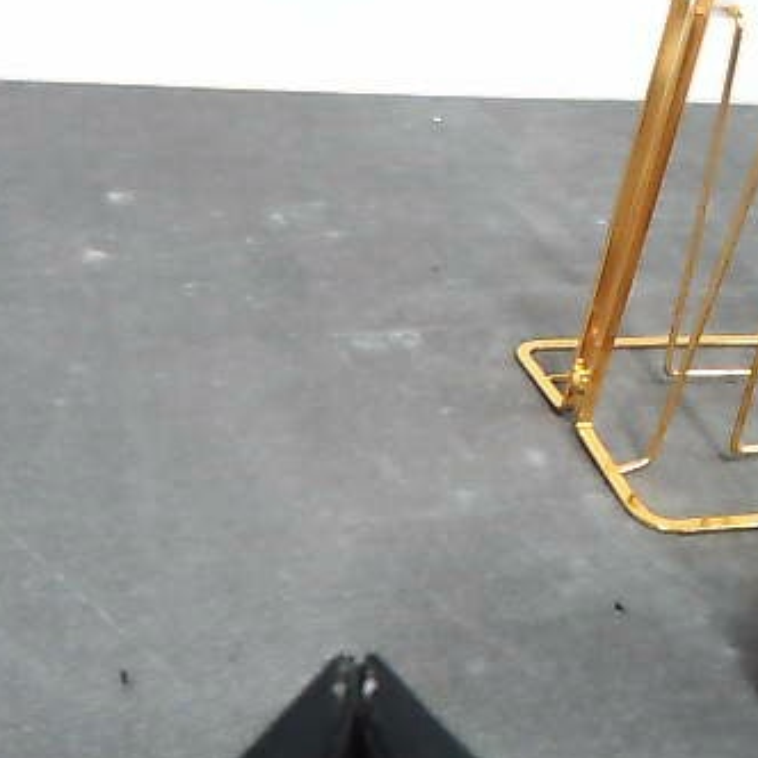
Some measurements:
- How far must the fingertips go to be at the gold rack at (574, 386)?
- 0.284 m
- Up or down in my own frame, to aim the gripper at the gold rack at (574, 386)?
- down
